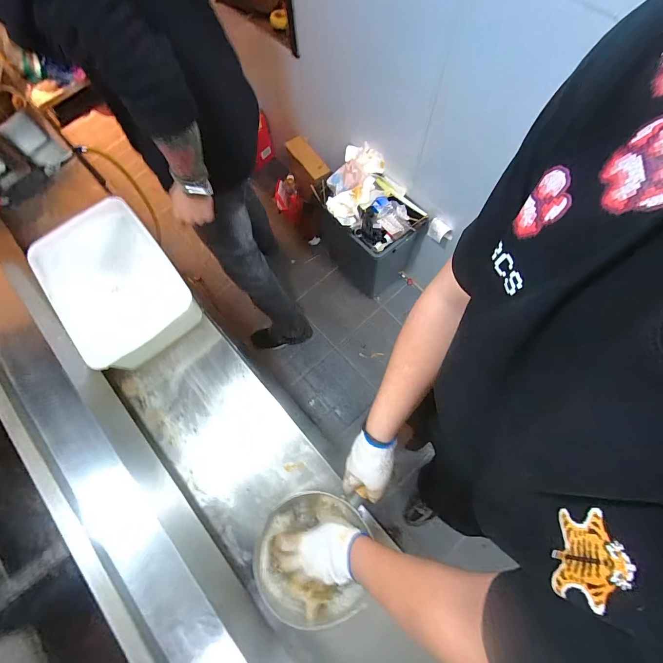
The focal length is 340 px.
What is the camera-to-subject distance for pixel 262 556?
1.895 ft

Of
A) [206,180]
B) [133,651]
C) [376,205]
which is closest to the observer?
[133,651]

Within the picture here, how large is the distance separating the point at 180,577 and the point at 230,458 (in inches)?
9.24

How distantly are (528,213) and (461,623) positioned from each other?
38.5cm

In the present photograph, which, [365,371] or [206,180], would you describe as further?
[365,371]

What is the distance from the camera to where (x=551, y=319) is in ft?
0.87

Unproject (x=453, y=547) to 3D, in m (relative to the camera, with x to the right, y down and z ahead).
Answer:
(0.445, 0.791, 1.238)

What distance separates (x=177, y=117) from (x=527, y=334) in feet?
1.95

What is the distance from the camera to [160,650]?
428mm

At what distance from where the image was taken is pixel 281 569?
1.882 feet

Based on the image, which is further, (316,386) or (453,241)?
(316,386)

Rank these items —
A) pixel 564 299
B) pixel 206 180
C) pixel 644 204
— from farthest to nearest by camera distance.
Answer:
pixel 206 180 → pixel 564 299 → pixel 644 204

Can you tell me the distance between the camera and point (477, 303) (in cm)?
36.9

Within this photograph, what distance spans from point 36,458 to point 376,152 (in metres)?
1.21

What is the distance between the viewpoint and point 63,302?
2.272ft

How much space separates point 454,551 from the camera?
1.23 m

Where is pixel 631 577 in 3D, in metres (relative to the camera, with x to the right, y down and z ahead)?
(0.181, 0.148, 0.204)

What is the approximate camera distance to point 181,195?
29.62 inches

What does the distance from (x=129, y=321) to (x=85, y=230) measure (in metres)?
0.24

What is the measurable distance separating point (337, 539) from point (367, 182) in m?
1.07

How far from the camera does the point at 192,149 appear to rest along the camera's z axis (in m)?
0.61

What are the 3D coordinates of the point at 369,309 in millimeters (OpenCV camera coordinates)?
(173, -102, 1552)

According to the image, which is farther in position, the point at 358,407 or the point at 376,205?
the point at 358,407
